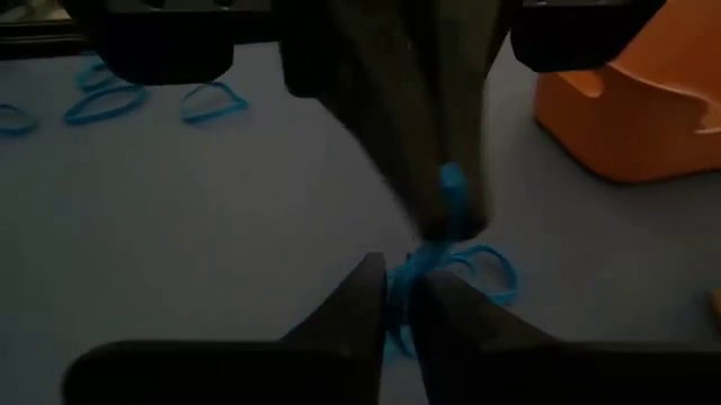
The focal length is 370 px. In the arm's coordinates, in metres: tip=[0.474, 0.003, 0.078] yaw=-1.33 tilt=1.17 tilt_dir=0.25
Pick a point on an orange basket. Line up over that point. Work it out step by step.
Orange basket: pixel (629, 113)
Where the gripper would land: (397, 266)
Offset right in the picture ≈ 0.154 m
Offset up in the picture ≈ 0.135 m
Picture right, in the arm's axes = (cos(yaw), sin(yaw)) = (cos(-1.33), sin(-1.33)) = (0.238, -0.971)
Picture up, in the arm's axes = (-sin(yaw), cos(yaw)) = (0.971, 0.238)
Move = offset right × picture right + offset up × picture up = 0.154 × (0.238, -0.971) + 0.135 × (0.971, 0.238) = (0.168, -0.117) m
Target = tip + move = (0.474, 0.003) + (0.168, -0.117) = (0.642, -0.114) m
Length of the move = √(0.168² + (-0.117)²) = 0.205 m
Lined up before moving (within 0.02 m)? 0.205 ≥ 0.02, so no
